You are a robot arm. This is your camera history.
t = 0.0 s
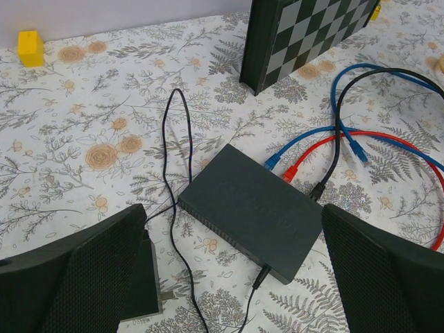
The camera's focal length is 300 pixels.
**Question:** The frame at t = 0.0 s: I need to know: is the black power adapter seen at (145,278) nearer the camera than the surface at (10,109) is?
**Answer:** Yes.

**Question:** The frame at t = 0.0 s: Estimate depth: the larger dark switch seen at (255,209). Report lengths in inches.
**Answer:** 13.8

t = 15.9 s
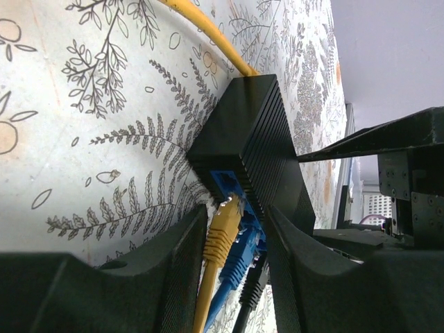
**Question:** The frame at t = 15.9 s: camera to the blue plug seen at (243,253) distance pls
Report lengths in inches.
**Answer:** 6.3

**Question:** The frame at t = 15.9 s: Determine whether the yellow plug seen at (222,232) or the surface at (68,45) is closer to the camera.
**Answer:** surface at (68,45)

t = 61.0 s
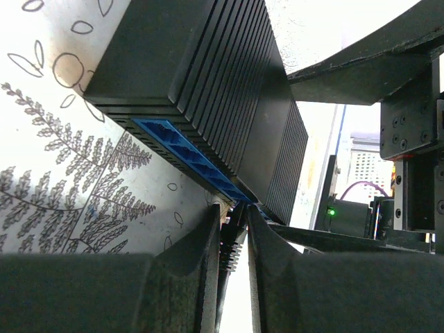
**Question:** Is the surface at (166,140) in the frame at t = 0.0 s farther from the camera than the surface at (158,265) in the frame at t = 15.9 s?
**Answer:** Yes.

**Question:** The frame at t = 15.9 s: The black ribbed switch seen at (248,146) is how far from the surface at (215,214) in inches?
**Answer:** 1.5

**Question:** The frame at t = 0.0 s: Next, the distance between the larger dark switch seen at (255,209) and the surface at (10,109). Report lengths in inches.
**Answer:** 14.4

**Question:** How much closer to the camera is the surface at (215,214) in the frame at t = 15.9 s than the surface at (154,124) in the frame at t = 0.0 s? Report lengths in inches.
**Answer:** 11.1

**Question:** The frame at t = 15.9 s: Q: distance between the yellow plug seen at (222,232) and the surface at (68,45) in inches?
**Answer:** 3.8

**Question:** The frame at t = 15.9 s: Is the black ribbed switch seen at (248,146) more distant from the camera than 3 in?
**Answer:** Yes.

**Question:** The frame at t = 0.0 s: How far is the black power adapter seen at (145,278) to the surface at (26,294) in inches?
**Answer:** 9.8

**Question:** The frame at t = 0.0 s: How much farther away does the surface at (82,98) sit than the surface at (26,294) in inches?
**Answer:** 14.9

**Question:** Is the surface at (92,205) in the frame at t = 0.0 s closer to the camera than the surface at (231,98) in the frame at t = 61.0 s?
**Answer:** No.

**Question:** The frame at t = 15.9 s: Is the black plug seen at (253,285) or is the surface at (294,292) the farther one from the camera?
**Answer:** black plug seen at (253,285)

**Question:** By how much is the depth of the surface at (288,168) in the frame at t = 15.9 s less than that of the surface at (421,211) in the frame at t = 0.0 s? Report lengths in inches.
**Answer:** 8.0

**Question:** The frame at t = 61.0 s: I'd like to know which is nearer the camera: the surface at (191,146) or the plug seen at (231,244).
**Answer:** surface at (191,146)

